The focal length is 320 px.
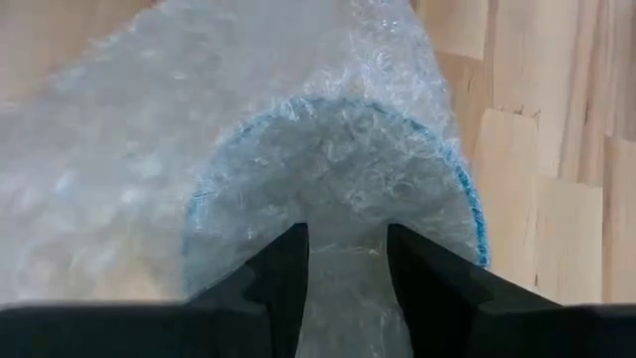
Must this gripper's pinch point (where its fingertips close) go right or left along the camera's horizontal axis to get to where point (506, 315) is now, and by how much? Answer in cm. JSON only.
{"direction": "right", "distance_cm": 1.9}

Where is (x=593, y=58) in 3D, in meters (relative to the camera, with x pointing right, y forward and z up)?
(0.191, 0.222, 0.087)

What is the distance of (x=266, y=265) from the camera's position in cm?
7.3

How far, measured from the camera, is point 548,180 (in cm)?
20.5

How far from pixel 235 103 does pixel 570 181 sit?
220mm

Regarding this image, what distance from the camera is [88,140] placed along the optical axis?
188mm

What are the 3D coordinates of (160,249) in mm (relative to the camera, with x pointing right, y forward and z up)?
(-91, 181, -38)

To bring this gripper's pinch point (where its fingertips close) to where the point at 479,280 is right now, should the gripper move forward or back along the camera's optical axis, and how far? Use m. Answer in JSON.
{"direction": "back", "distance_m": 0.044}

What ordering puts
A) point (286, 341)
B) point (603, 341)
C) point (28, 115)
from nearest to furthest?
point (603, 341), point (286, 341), point (28, 115)

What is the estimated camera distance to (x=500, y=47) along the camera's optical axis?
0.219 m

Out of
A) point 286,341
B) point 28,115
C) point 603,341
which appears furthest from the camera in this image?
point 28,115

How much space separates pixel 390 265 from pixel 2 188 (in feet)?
0.711

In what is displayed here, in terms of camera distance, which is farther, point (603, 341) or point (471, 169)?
point (471, 169)

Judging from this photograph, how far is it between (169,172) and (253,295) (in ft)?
0.495

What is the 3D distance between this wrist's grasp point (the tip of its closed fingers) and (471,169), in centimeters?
13.0

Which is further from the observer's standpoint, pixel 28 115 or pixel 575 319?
pixel 28 115

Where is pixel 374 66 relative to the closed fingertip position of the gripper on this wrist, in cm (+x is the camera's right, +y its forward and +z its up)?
(2.4, 9.4, 9.3)

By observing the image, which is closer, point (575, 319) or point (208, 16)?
point (575, 319)

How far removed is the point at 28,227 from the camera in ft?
0.580

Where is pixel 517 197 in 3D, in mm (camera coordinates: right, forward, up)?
(124, 202, -9)

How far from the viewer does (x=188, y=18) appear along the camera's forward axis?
206 mm

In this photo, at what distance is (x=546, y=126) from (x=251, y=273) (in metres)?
0.225

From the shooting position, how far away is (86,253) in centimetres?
17.7

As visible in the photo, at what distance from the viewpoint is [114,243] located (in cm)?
17.9

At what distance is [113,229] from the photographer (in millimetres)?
180

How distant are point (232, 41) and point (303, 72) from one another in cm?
5.0

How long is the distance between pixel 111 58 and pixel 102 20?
0.096ft
